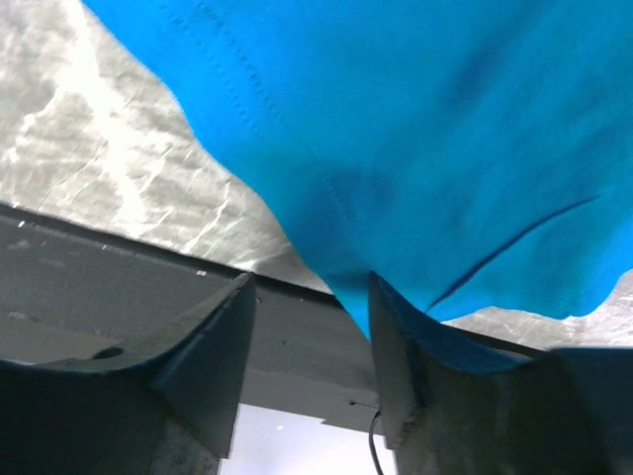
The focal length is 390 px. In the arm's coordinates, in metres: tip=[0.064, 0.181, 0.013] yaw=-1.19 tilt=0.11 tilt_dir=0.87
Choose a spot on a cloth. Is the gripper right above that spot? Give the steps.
Cloth: at (438, 145)
Going straight down, the gripper lands at: (311, 274)
Error right in the image: about 0.037 m
Error up in the image: about 0.058 m
Image right, in the arm's axes = (cos(yaw), sin(yaw)) = (cos(-1.19), sin(-1.19)) = (0.372, -0.928)
Image up, in the arm's axes = (-sin(yaw), cos(yaw)) = (0.928, 0.372)
Move = error right * image right + error up * image up = 0.037 * (0.372, -0.928) + 0.058 * (0.928, 0.372) = (0.068, -0.013) m
Target = tip + move = (0.064, 0.181) + (0.068, -0.013) = (0.132, 0.168) m
Length of the move = sqrt(0.068^2 + (-0.013)^2) = 0.069 m
Lined up (within 0.02 m)? 0.069 >= 0.02, so no
